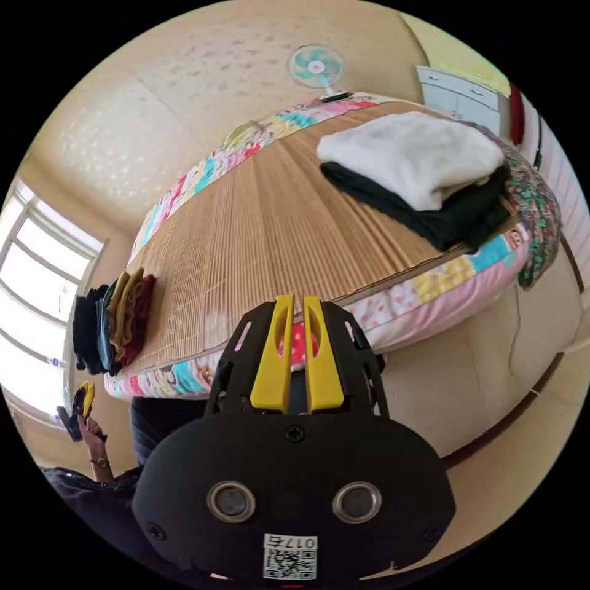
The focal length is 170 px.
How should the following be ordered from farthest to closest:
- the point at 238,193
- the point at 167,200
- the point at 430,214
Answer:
the point at 167,200
the point at 238,193
the point at 430,214

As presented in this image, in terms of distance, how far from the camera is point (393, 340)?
24.6 cm

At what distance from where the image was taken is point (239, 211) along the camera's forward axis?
18.78 inches

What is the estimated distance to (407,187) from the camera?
0.209 metres

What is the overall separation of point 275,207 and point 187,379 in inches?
19.03

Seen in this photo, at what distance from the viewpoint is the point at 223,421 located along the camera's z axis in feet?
0.151

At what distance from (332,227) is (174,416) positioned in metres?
0.808

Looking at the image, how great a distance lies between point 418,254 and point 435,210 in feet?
0.263

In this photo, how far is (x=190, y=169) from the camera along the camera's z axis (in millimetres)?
1157

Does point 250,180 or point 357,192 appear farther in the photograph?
point 250,180

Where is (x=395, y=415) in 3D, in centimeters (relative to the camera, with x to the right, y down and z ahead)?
(47.9, 54.3, 63.6)

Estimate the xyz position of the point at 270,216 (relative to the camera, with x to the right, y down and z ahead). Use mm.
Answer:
(-64, -214, 405)

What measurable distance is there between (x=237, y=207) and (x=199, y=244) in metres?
0.176

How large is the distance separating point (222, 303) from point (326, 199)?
1.090 ft

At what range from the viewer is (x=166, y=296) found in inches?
19.30

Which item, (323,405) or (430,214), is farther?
(430,214)

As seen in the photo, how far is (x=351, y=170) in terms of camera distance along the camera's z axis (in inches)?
11.60

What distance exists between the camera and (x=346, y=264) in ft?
0.920

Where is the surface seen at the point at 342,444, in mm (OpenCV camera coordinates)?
(14, 43, 41)

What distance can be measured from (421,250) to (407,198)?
0.296 feet

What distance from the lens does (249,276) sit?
0.355 metres

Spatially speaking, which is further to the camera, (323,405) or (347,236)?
(347,236)

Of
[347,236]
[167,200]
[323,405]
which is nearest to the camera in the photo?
[323,405]
